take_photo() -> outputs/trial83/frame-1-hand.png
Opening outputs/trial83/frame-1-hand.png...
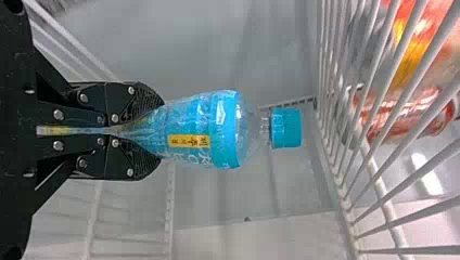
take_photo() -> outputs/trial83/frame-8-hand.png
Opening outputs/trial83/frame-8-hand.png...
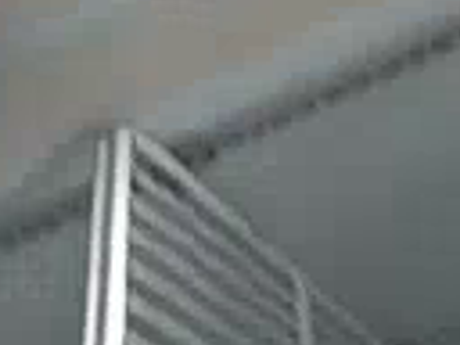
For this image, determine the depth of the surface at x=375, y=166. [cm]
41.8 cm.
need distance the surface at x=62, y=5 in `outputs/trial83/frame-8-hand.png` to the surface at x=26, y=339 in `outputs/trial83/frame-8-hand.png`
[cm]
25.1 cm.
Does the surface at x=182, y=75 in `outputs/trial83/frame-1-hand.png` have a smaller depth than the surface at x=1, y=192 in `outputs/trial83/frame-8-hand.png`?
Yes.
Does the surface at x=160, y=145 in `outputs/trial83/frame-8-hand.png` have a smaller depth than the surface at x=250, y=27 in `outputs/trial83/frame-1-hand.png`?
No.
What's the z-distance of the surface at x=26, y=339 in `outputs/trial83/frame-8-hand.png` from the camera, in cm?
52.6 cm.
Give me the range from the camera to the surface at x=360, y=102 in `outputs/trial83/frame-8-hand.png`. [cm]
37.9 cm.
